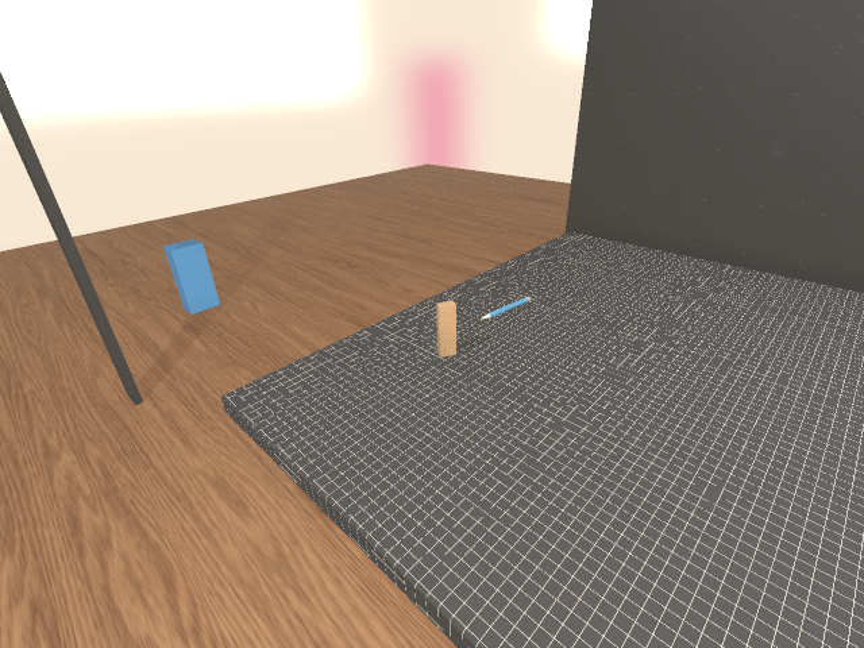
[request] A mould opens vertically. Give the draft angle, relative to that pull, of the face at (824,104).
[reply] About 0°.
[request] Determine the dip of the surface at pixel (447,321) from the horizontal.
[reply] About 90°.
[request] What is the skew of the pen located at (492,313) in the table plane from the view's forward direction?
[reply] About 53°.
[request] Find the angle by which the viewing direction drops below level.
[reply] About 29°.
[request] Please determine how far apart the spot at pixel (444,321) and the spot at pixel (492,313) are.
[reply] About 14.6 centimetres.
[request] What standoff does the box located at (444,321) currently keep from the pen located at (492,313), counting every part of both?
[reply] About 9.6 centimetres.
